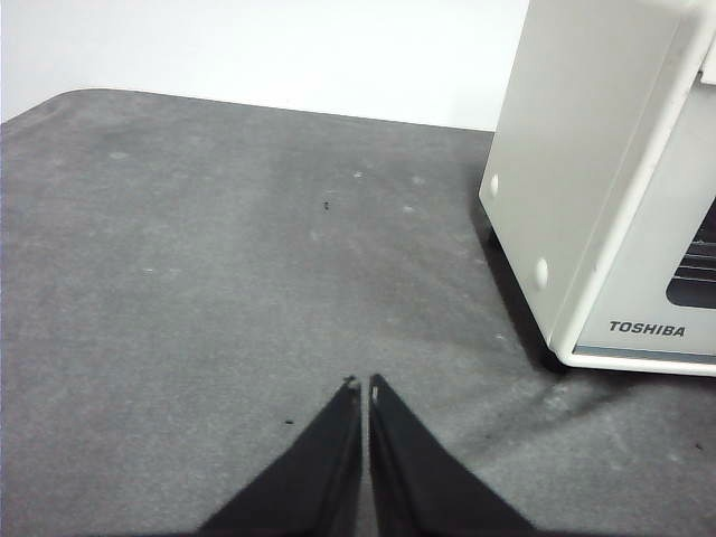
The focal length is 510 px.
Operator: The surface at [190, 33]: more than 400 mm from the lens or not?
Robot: yes
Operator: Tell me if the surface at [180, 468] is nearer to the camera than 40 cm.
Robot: yes
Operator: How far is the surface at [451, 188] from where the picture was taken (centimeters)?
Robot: 52.9 cm
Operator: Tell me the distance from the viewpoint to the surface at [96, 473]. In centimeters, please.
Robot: 22.2 cm
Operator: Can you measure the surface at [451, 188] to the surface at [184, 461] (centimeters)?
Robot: 38.3 cm
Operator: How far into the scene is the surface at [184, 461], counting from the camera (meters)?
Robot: 0.231 m
